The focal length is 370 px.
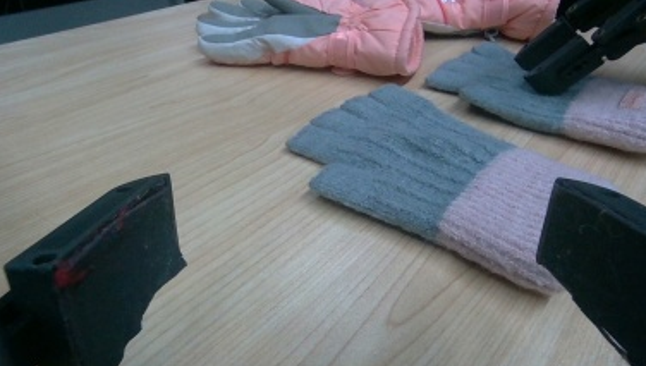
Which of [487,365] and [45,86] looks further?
[45,86]

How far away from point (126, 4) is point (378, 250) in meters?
1.66

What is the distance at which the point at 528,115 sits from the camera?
0.24 meters

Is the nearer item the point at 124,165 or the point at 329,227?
the point at 329,227

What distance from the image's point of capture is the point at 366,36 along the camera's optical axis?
279 mm

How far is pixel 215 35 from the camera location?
12.73 inches

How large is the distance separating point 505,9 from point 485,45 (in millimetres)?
50

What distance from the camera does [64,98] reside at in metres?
0.28

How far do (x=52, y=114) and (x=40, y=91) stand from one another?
0.05m

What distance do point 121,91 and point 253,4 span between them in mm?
159

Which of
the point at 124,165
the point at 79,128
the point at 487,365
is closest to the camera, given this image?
the point at 487,365

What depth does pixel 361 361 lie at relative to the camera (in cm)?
12.7

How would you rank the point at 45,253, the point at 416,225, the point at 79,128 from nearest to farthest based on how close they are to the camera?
the point at 45,253
the point at 416,225
the point at 79,128

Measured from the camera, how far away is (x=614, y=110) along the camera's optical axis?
228 mm

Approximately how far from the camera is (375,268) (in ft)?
0.51

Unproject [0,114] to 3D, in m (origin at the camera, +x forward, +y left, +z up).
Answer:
(0.265, 0.231, 0.049)

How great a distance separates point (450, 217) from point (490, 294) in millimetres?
34

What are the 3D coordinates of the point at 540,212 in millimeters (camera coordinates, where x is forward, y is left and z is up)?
(154, -90, -12)

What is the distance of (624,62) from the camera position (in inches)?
12.71

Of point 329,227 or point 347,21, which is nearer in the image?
point 329,227

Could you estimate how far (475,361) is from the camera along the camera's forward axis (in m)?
0.13

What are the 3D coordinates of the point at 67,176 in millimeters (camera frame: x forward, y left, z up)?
(209, 144, 4)
